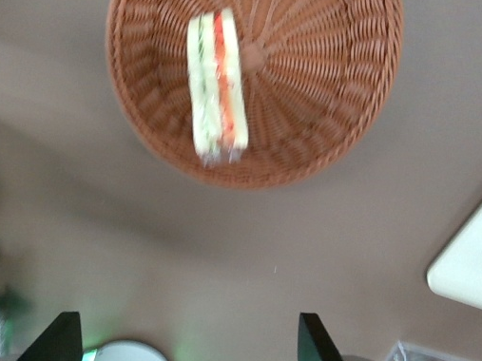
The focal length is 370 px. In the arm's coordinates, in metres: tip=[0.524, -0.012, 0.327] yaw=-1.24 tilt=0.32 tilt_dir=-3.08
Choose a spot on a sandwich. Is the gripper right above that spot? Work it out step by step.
Sandwich: pixel (218, 81)
Going straight down, the gripper lands at: (224, 156)
Offset right in the picture ≈ -0.008 m
Offset up in the picture ≈ 0.063 m
Picture right, in the arm's axes = (cos(yaw), sin(yaw)) = (cos(-1.24), sin(-1.24)) = (0.325, -0.946)
Picture up, in the arm's axes = (-sin(yaw), cos(yaw)) = (0.946, 0.325)
Move = offset right × picture right + offset up × picture up = -0.008 × (0.325, -0.946) + 0.063 × (0.946, 0.325) = (0.057, 0.028) m
New position = tip + move = (0.524, -0.012) + (0.057, 0.028) = (0.581, 0.016) m
Length of the move = √(0.057² + 0.028²) = 0.064 m
Lined up (within 0.02 m)? 0.064 ≥ 0.02, so no
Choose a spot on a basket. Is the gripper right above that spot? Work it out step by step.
Basket: pixel (323, 70)
Going straight down, the gripper lands at: (224, 156)
Offset right in the picture ≈ 0.105 m
Offset up in the picture ≈ 0.061 m
Picture right, in the arm's axes = (cos(yaw), sin(yaw)) = (cos(-1.24), sin(-1.24)) = (0.325, -0.946)
Picture up, in the arm's axes = (-sin(yaw), cos(yaw)) = (0.946, 0.325)
Move = offset right × picture right + offset up × picture up = 0.105 × (0.325, -0.946) + 0.061 × (0.946, 0.325) = (0.092, -0.080) m
New position = tip + move = (0.524, -0.012) + (0.092, -0.080) = (0.616, -0.092) m
Length of the move = √(0.092² + (-0.080)²) = 0.122 m
Lined up (within 0.02 m)? 0.122 ≥ 0.02, so no
